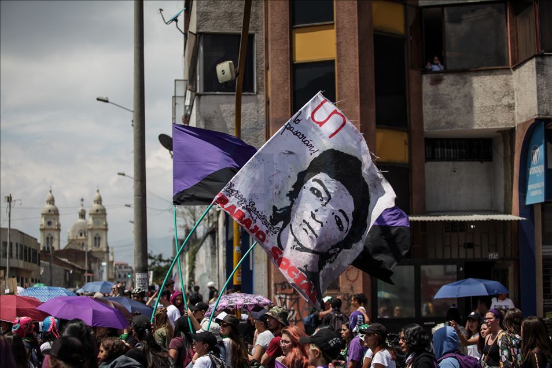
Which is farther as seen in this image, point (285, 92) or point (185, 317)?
point (285, 92)

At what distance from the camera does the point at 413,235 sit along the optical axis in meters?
21.1

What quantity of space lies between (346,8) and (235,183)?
13.1 m

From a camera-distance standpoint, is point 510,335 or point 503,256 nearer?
point 510,335

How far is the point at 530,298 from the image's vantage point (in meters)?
20.3

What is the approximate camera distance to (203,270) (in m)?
42.7

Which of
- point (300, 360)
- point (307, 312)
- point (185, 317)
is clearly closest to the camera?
point (300, 360)

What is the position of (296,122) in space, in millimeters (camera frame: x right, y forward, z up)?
(217, 8453, 650)

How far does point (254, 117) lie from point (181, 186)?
1176 centimetres

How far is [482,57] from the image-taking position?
2161 cm

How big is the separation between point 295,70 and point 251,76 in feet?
5.18

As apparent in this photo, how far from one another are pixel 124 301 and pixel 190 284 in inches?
1714

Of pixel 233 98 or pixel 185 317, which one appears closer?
pixel 185 317

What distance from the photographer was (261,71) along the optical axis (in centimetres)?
2161

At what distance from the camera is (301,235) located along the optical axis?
8172 millimetres

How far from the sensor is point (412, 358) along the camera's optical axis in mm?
7965

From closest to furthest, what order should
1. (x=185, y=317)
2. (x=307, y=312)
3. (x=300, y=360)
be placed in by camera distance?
(x=300, y=360)
(x=185, y=317)
(x=307, y=312)

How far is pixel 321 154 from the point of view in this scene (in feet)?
27.7

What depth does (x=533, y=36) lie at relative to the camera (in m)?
20.4

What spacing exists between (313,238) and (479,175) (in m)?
15.0

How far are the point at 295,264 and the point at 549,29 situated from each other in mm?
14630

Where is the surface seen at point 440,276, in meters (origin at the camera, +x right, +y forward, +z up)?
(4.17, 20.36, -2.36)

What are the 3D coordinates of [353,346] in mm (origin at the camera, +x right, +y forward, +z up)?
(962, 9906, -2014)
